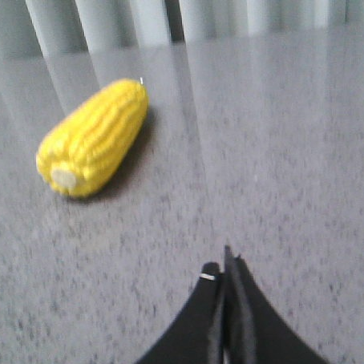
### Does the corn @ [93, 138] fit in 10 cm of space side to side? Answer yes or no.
Yes.

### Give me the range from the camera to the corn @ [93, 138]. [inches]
The camera is 10.9 in from the corn @ [93, 138].

